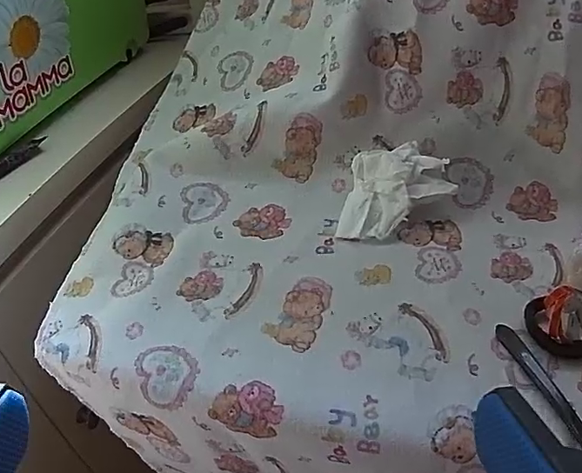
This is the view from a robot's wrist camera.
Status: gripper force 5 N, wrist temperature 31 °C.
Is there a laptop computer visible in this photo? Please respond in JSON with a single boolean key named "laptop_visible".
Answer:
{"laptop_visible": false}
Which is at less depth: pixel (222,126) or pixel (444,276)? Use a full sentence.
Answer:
Looking at pixel (222,126) and pixel (444,276), what sits nearer the lens is pixel (444,276).
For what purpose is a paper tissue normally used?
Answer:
A paper tissue is normally used for wiping the nose, the face or small spills.
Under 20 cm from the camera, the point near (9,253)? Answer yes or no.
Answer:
No.
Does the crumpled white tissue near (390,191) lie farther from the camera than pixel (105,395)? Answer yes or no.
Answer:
Yes.
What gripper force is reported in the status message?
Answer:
The reported gripper force is 5 N.
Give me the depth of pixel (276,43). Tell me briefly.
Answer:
The distance between the lens and pixel (276,43) is 37.9 cm.
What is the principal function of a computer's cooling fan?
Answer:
A cooling fan moves air through the computer to carry heat away from its components.
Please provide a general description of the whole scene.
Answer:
A pale cloth printed with teddy bears, hearts and rocking horses covers most of the view, and a crumpled white piece of tissue-like material rests on it. A green package with a daisy design stands on a light surface at the upper left, while a dark, slender object and a dark ring-shaped item with something orange lie at the right. Blue gripper tips are visible at the lower corners.
